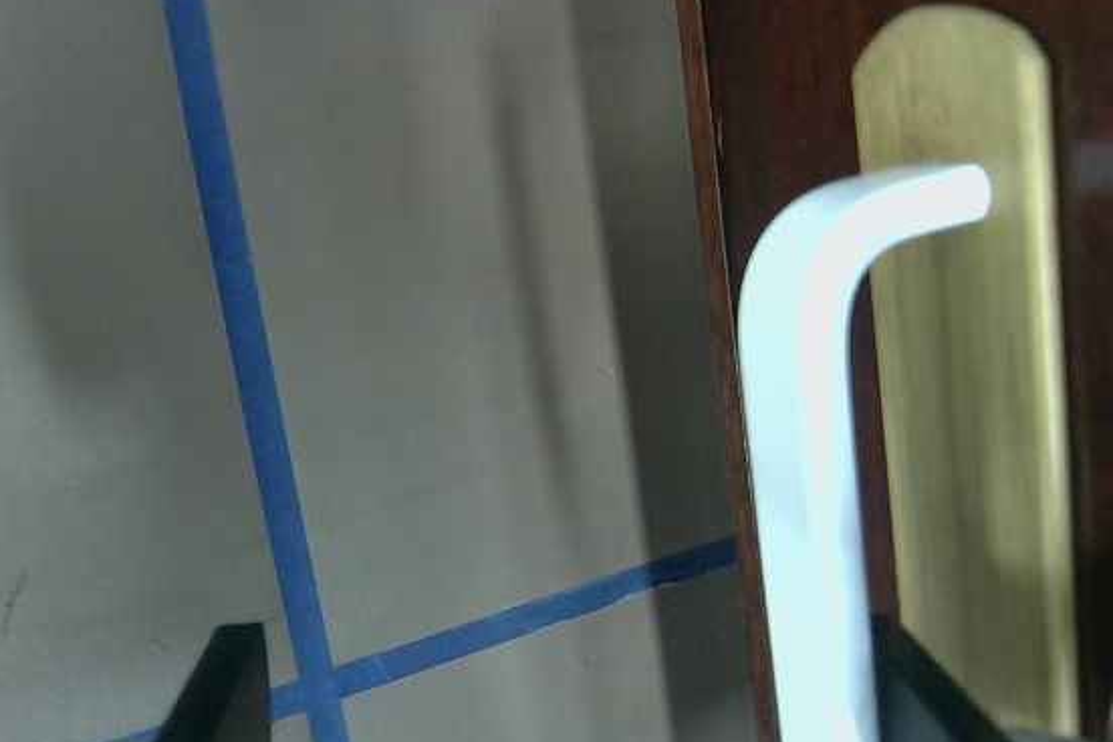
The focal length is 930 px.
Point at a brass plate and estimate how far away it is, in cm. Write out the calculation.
Pixel: (954, 79)
Opposite edges: (880, 375), (1061, 366)
Size in the image = sqrt((1061 - 880)**2 + (375 - 366)**2) = 181 px
Physical size ~ 3.1 cm
Depth = focal length * physical size / size in the image = 930 * 3.1 / 181 = 15.9 cm
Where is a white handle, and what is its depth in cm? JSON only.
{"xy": [811, 259], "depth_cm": 13.3}
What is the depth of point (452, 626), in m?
0.280
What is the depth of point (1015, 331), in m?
0.143
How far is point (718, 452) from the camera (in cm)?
30.7
